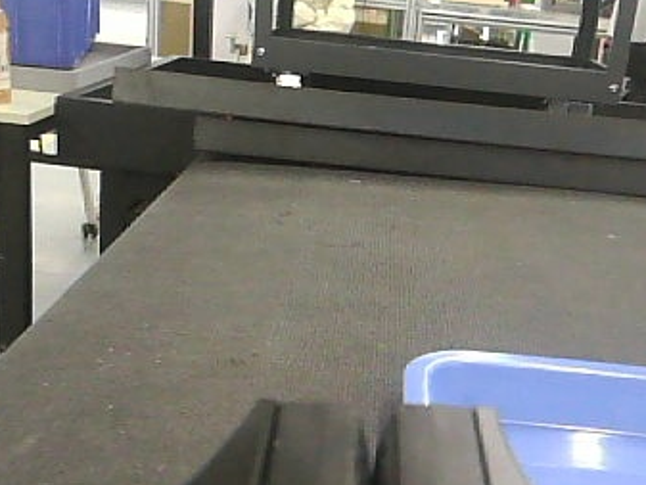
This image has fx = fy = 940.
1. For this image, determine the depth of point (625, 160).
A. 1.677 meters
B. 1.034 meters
B
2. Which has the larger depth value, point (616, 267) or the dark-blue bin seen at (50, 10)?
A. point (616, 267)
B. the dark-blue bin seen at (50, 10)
B
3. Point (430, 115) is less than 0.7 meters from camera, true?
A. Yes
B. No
B
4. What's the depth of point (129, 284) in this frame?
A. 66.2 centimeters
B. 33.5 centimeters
A
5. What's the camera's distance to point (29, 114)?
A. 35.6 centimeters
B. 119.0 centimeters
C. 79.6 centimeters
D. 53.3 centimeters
B
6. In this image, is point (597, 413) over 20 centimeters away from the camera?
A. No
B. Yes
B
